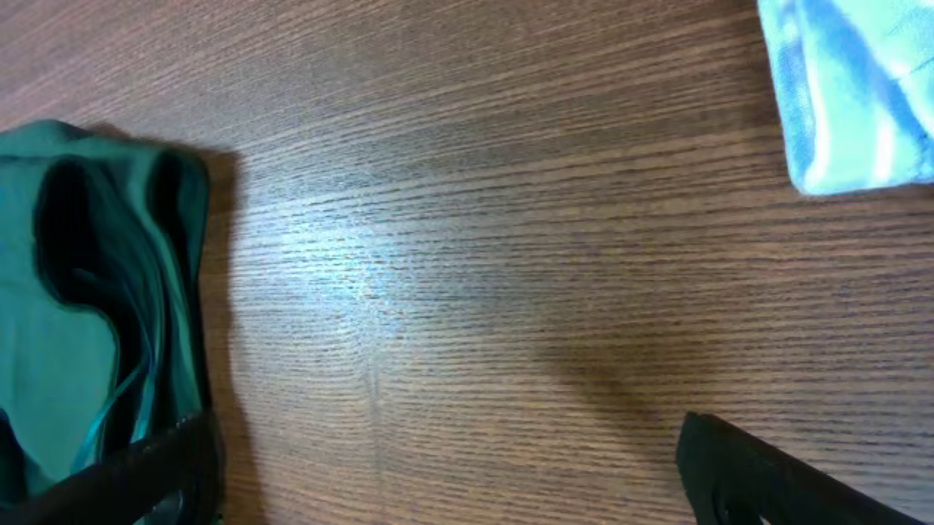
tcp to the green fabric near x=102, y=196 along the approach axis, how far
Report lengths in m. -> 0.104 meters.
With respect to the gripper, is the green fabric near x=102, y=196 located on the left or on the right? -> Left.
